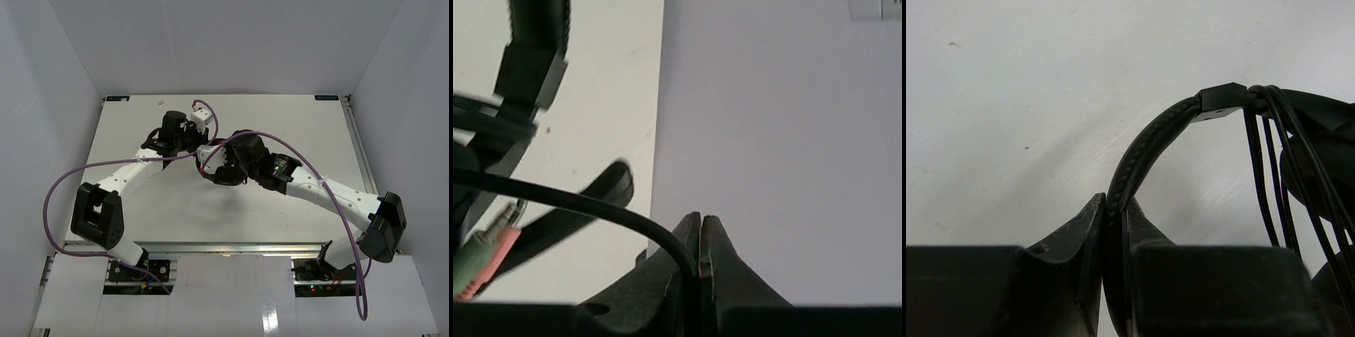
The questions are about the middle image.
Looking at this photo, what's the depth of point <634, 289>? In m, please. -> 0.080 meters, roughly.
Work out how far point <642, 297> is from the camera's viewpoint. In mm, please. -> Looks like 74 millimeters.
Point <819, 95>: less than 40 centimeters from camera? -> No.
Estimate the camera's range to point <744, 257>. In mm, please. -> It's roughly 714 millimeters from the lens.
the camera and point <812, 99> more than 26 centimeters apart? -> Yes.
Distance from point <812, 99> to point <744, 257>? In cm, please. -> The distance is about 27.6 centimeters.
